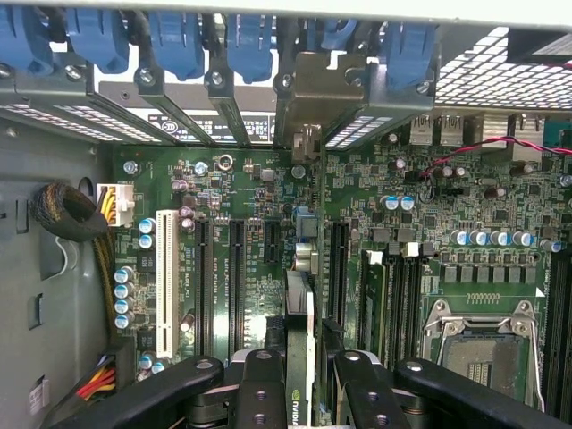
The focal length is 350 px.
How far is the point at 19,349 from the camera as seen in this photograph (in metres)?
0.144

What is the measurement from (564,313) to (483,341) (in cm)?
5.6

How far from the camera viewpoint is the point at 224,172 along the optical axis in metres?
0.212

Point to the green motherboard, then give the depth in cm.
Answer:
(250, 178), 21.3 cm

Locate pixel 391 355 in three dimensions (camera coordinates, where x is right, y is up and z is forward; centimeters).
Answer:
(6.7, -8.7, 22.2)

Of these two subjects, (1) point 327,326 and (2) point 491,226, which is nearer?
(1) point 327,326

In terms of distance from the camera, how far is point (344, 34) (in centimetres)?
9.3

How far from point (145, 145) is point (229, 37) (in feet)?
0.452

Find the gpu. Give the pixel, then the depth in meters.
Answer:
[299,308], 0.136 meters

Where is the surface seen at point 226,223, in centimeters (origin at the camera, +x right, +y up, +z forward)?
(-3.5, -0.3, 21.3)

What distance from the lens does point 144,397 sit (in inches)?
3.30

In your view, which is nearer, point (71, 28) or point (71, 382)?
point (71, 28)

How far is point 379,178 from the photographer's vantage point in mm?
216

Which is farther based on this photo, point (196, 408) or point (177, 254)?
point (177, 254)

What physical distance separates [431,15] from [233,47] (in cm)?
4.8

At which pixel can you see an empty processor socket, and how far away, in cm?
(479, 343), 22.4 cm

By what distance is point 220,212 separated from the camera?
0.698 feet

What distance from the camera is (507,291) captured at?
0.733 feet

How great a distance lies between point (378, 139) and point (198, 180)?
0.365 ft

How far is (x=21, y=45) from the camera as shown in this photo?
8.7 cm
